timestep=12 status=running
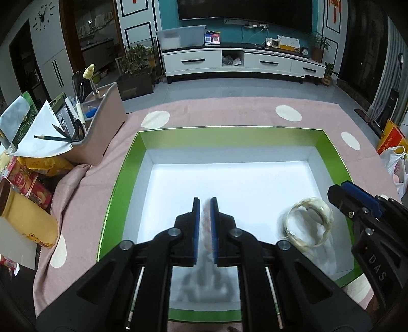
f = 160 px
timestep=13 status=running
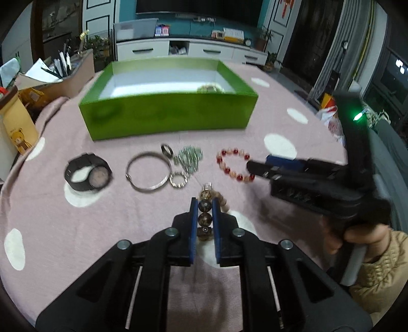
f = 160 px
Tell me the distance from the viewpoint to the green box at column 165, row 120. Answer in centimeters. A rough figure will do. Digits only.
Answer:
22
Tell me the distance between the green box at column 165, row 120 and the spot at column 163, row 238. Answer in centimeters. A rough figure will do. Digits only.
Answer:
19
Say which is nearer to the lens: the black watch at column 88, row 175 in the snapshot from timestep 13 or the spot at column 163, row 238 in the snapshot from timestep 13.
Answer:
spot at column 163, row 238 in the snapshot from timestep 13
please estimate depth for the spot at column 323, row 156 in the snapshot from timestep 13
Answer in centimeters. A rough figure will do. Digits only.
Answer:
28
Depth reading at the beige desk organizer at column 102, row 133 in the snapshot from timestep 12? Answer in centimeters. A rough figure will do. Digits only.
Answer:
27
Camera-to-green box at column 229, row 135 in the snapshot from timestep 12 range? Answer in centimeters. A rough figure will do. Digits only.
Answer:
20
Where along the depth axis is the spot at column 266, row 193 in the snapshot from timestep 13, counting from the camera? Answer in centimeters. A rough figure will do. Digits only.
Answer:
20
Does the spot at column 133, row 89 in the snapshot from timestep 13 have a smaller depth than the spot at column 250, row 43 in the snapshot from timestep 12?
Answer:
yes
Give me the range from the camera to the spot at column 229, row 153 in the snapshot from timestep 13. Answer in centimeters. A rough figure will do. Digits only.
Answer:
23
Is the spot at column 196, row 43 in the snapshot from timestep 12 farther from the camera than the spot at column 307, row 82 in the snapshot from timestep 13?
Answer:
no
